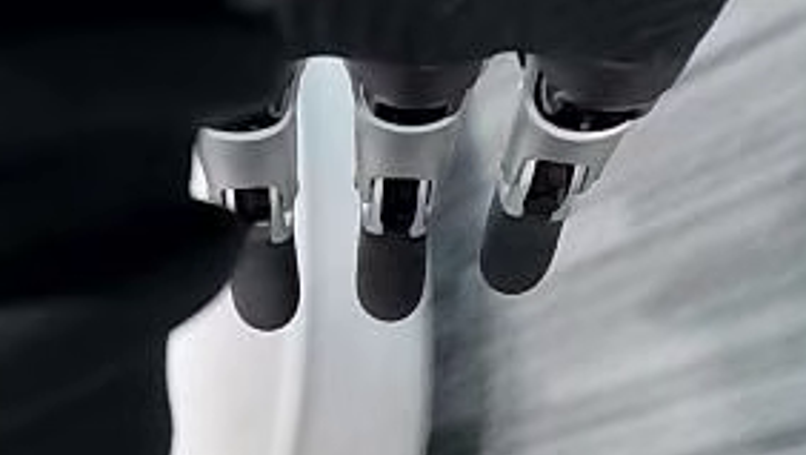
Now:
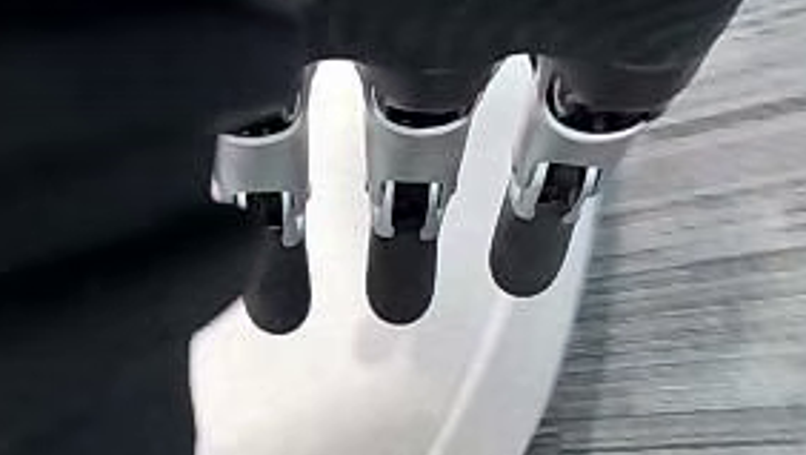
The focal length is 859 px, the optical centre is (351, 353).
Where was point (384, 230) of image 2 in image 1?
on the gripper
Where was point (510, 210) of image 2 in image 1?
on the gripper
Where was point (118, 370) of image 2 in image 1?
on the gripper
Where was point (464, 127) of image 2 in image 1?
on the gripper
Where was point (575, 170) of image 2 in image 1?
on the gripper
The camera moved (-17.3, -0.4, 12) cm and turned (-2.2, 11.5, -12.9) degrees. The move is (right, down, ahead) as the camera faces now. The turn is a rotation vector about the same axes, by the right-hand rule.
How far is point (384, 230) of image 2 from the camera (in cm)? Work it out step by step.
In image 1: it moves with the camera, so can't triangulate
Estimated depth ≈ 16.1 cm
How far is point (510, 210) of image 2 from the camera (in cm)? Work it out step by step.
In image 1: it moves with the camera, so can't triangulate
Estimated depth ≈ 15.8 cm
